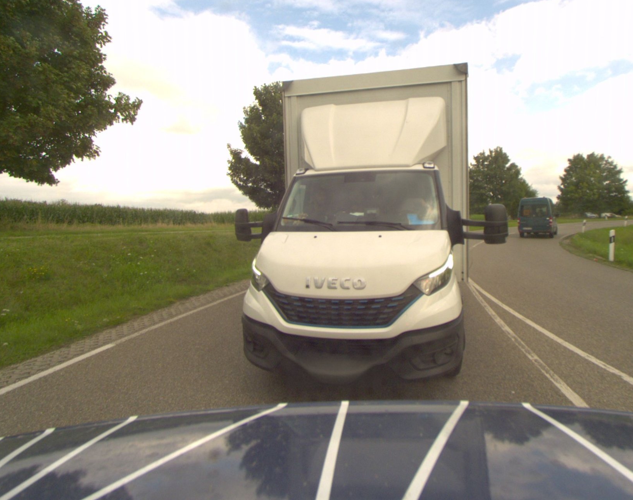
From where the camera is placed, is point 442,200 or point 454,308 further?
point 442,200

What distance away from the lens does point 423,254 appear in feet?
10.1

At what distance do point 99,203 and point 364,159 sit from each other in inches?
1254

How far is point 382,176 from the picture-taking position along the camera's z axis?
384 cm

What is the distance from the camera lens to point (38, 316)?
6.70 meters

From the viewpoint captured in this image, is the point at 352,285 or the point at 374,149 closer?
the point at 352,285

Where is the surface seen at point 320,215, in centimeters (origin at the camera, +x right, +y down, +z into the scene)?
(9, -43, 434)

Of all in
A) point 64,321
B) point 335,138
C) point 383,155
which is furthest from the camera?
point 64,321

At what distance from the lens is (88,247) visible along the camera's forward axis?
921 cm

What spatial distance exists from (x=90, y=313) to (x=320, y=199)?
510cm

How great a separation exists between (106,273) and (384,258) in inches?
309

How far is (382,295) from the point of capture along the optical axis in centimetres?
263

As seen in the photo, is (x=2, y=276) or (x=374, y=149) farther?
(x=2, y=276)

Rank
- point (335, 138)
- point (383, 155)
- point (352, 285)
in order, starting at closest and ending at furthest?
point (352, 285) < point (383, 155) < point (335, 138)

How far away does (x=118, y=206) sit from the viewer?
28.7m

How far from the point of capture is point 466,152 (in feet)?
14.3

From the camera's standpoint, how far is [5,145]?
10.9 m

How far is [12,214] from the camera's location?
2283 centimetres

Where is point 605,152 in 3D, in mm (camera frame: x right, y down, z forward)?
(48987, -16366, 54229)

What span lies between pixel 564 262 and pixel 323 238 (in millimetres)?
12390

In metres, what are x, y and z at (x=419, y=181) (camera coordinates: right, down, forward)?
(1.17, -0.75, 3.75)

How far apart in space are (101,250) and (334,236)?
7953mm

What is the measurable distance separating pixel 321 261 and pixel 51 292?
676 centimetres
